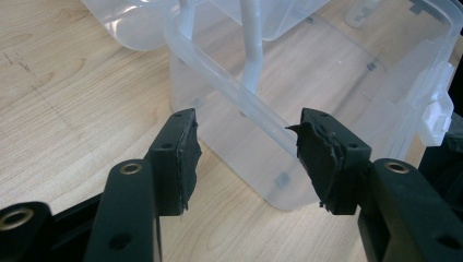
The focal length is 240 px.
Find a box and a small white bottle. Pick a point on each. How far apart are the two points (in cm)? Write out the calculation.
Box: pixel (365, 73), depth ~ 34.5 cm
Small white bottle: pixel (353, 19), depth ~ 41.1 cm
Difference across the image ~ 11.3 cm
Depth difference = 41.1 - 34.5 = 6.6 cm
Straight-line distance = sqrt(difference across the image**2 + depth difference**2) = sqrt(11.3**2 + 6.6**2) = 13.1 cm
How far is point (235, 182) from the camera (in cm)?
22.2
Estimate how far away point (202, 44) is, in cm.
29.7
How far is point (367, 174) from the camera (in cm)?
7.6
